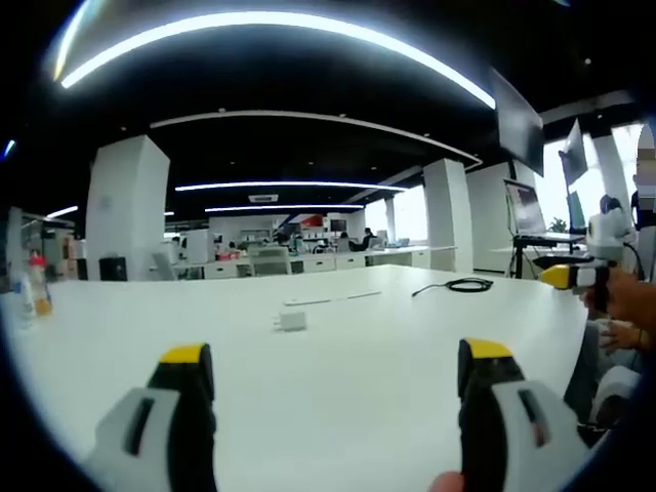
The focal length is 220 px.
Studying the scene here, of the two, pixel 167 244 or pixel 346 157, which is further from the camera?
pixel 346 157

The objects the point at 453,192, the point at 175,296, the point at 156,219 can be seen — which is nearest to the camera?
the point at 175,296

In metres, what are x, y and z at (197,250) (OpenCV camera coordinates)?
(-1.557, 0.064, 2.150)

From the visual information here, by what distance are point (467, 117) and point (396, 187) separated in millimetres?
3187

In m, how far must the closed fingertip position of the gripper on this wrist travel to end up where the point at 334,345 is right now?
0.214

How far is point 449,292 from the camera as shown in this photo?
53.8cm

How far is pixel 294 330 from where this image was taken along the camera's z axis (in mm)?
378

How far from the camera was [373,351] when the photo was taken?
0.928 feet

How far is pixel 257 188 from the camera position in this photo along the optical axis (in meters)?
5.052

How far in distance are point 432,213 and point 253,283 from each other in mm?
4595

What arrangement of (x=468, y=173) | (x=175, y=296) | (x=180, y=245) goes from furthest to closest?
(x=468, y=173) > (x=180, y=245) > (x=175, y=296)

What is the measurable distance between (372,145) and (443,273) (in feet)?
11.338

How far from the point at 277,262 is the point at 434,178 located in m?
4.017

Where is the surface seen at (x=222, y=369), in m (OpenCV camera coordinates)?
(-0.145, 0.166, 0.225)

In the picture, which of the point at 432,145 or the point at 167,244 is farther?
the point at 432,145

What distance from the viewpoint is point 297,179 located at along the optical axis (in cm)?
502.0

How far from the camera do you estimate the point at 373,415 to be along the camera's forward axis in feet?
0.487

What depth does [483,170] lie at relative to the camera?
4.281m

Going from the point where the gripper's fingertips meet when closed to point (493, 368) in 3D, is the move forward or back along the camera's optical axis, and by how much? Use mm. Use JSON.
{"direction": "back", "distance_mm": 68}

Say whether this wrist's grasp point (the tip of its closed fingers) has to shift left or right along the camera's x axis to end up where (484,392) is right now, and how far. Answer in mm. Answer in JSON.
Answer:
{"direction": "right", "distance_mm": 58}

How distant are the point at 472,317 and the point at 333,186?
557.9cm

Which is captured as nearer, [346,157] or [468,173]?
[346,157]

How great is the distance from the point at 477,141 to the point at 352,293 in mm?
4411

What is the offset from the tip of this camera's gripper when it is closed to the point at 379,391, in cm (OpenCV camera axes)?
(5.3, 10.5, 6.3)

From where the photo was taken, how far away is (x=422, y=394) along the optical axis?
167mm

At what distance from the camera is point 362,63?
168.4 cm

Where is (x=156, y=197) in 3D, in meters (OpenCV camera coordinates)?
(-2.695, -0.733, 2.433)
